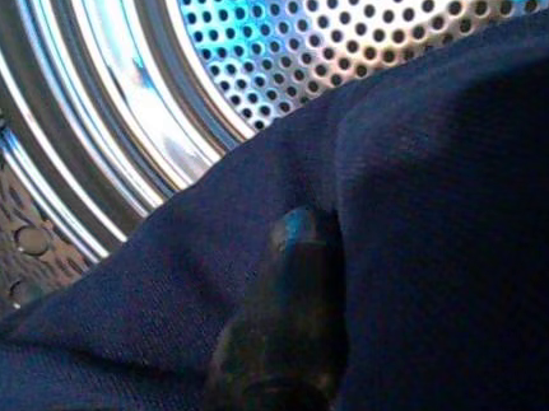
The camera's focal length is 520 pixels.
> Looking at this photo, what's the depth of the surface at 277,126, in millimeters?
110 millimeters.
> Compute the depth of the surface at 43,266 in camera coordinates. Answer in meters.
0.361 meters.
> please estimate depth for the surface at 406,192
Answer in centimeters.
6.4 centimeters.
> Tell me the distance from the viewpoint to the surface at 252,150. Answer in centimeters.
11.0 centimeters.
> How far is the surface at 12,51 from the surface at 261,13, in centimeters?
17.3 centimeters.
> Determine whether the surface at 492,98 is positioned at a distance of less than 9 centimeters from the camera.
Yes.
